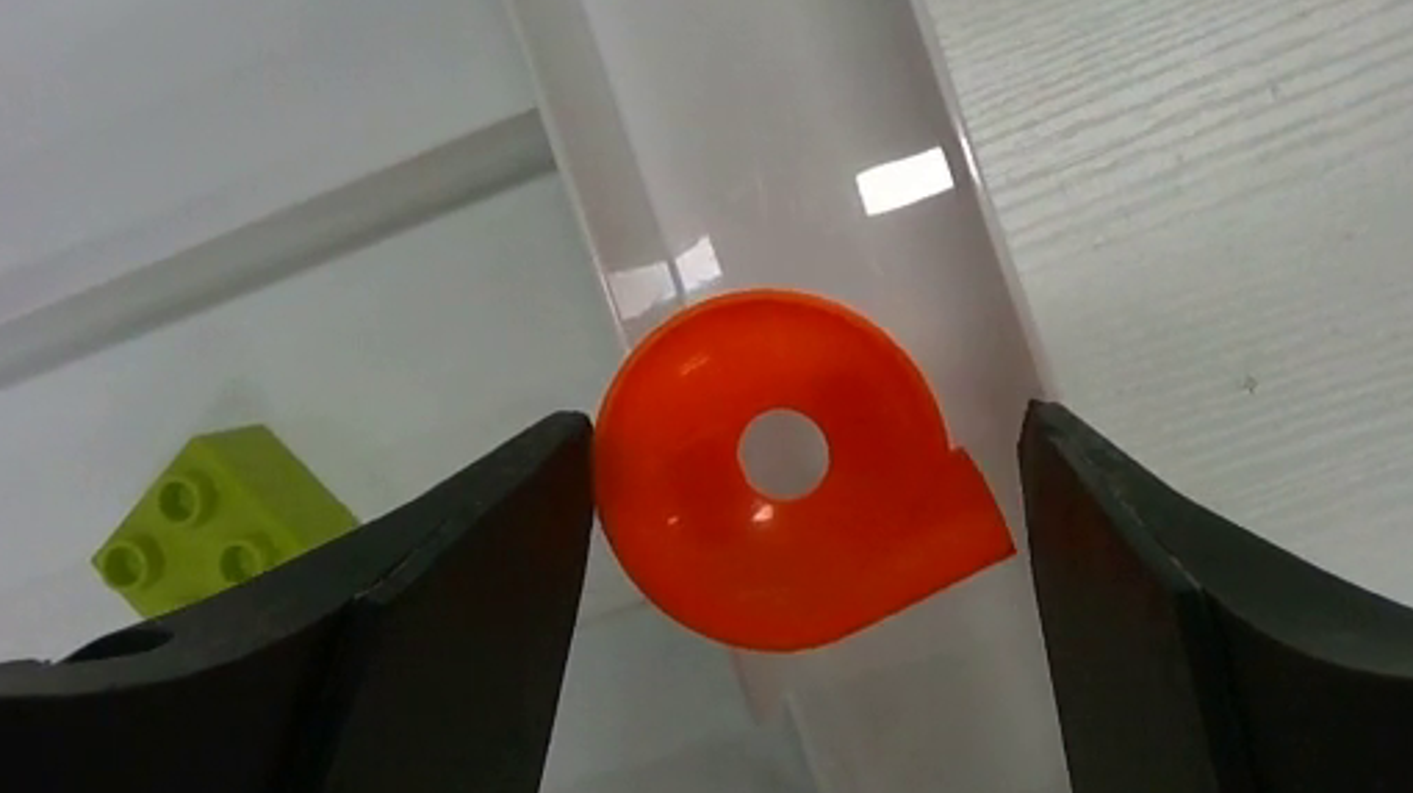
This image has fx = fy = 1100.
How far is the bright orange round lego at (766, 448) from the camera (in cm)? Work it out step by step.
True size ≈ 4.6 cm
Edge pixels: (696, 305), (856, 631)
Size in the image = sqrt((856 - 696)^2 + (631 - 305)^2) = 363 px
Distance from the camera = focal length * true size / size in the image = 1100 * 4.6 / 363 = 13.9 cm
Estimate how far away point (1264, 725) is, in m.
0.064
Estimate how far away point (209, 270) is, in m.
0.212
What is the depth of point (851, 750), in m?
0.199
